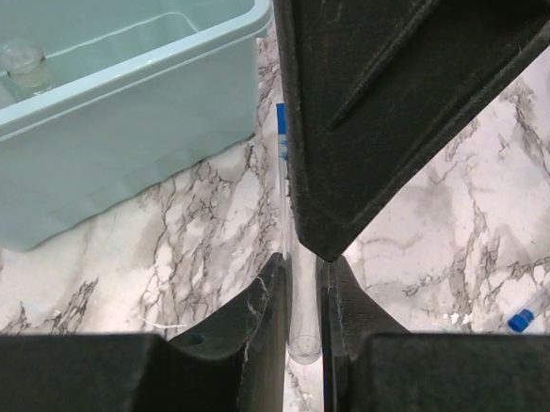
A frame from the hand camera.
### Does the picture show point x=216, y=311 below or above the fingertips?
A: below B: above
A

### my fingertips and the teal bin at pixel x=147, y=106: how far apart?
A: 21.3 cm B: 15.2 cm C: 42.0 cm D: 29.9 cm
A

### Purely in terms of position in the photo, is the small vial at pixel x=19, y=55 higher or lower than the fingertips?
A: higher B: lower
A

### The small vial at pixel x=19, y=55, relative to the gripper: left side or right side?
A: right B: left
B

